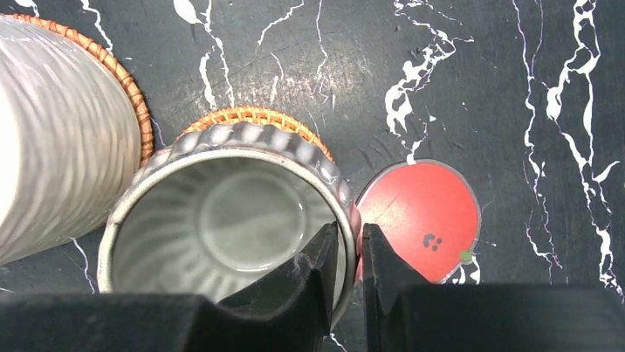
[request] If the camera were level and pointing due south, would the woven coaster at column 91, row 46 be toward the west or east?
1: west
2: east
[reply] 2
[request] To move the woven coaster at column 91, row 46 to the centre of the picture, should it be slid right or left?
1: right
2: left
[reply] 1
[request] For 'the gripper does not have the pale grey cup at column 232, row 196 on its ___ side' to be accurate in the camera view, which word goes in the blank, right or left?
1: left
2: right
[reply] 2
